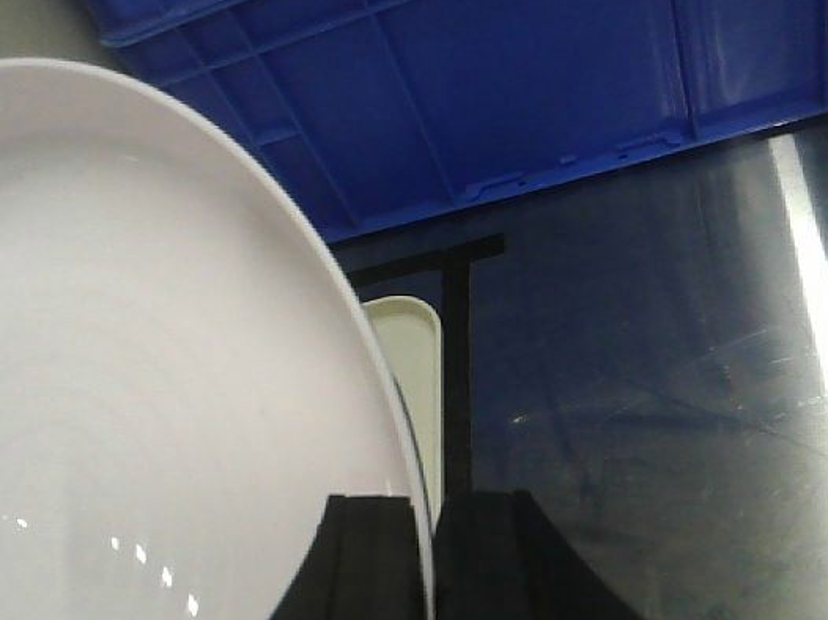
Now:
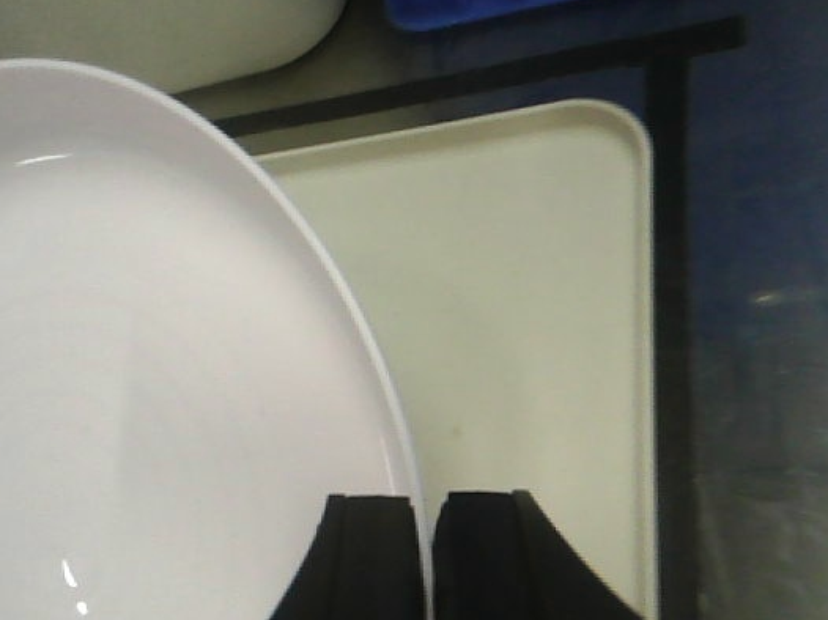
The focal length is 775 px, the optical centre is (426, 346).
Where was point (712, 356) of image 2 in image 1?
[484, 461]
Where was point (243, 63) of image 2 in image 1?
hidden
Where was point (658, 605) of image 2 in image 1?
out of view
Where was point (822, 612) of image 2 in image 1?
hidden
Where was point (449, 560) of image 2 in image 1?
on the gripper
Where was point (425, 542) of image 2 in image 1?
on the gripper
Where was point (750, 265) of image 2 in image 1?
[508, 397]
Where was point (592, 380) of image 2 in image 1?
hidden
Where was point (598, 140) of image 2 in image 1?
[411, 322]
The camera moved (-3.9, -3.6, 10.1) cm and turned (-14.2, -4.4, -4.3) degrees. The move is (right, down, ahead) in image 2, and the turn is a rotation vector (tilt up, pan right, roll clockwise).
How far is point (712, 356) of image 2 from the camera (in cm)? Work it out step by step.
In image 1: (484, 461)
Lens distortion: small
Without the rotation = (484, 461) rotated by (14.2, 4.4, 4.3) degrees = (542, 274)
Parallax in x = 542 - 712 = -170 px
Pixels from centre = 542 - 426 = 116 px
Depth = (focal length × move right - pixels from centre × move ahead) / parallax = (775 × (-3.9) - 116 × 10.1) / (-170) = (-3022.5 - 1171.6) / (-170) = -4194.1 / (-170) = 24.7 cm
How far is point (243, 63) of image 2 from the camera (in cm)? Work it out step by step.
In image 1: hidden, so can't triangulate
Depth ≈ 42.3 cm
